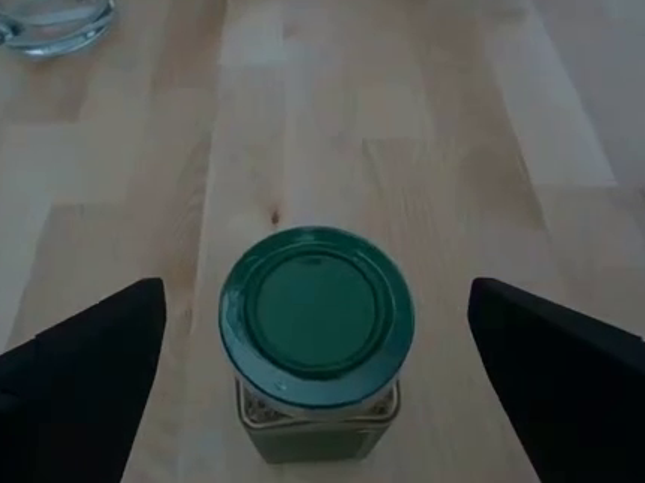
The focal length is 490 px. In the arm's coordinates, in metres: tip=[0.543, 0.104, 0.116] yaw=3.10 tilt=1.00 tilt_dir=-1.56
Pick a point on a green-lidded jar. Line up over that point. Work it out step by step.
Green-lidded jar: at (315, 317)
Going straight down, the gripper lands at: (319, 301)
Offset right in the picture ≈ -0.001 m
Offset up in the picture ≈ -0.003 m
Picture right, in the arm's axes = (cos(yaw), sin(yaw)) = (cos(3.10), sin(3.10)) = (-0.999, 0.042)
Picture up, in the arm's axes = (-sin(yaw), cos(yaw)) = (-0.042, -0.999)
Move = offset right × picture right + offset up × picture up = -0.001 × (-0.999, 0.042) + (-0.003) × (-0.042, -0.999) = (0.001, 0.003) m
Goal = tip + move = (0.543, 0.104) + (0.001, 0.003) = (0.544, 0.107) m
Length of the move = √(0.001² + 0.003²) = 0.003 m
Already lined up (within 0.02 m)? 0.003 < 0.02, so yes
